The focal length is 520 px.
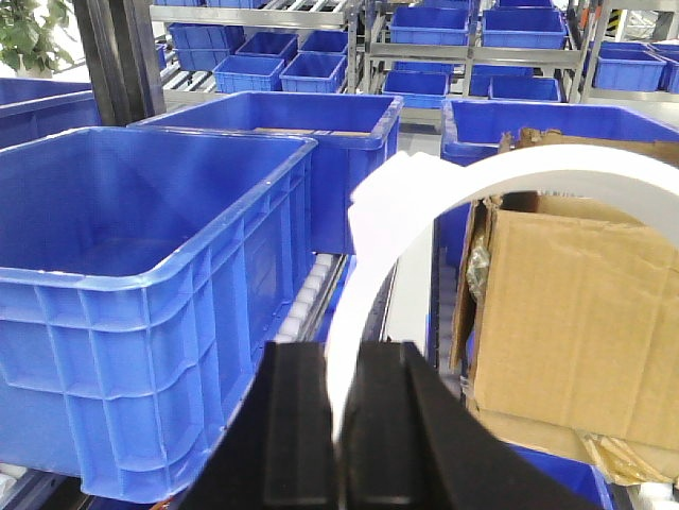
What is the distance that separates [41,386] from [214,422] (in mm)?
126

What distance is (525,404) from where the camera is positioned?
390 mm

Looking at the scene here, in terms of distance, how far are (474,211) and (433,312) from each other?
0.273 m

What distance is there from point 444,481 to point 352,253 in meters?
0.688

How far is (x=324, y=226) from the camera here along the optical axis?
727 mm

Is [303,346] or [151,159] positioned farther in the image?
[151,159]

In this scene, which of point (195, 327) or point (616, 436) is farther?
point (616, 436)

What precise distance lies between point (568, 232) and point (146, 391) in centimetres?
28.4

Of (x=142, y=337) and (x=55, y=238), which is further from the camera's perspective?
(x=55, y=238)

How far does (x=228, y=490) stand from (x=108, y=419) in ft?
0.972

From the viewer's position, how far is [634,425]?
1.217ft

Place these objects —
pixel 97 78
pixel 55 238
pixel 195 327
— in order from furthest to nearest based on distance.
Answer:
pixel 97 78
pixel 55 238
pixel 195 327

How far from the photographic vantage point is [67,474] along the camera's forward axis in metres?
0.374

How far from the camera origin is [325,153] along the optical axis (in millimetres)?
678

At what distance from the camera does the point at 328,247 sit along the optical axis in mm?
742

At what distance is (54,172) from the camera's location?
0.635m

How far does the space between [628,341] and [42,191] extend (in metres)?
0.609

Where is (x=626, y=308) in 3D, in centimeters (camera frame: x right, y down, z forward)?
(19.0, 4.8, 34.6)

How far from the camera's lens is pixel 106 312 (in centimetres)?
29.9

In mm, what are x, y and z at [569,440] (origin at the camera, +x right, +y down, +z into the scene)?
(176, 154, 398)

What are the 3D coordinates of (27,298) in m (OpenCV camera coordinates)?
(-0.175, 0.035, 0.301)

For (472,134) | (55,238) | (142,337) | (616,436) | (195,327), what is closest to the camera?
(142,337)

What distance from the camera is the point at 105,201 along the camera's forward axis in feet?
2.356
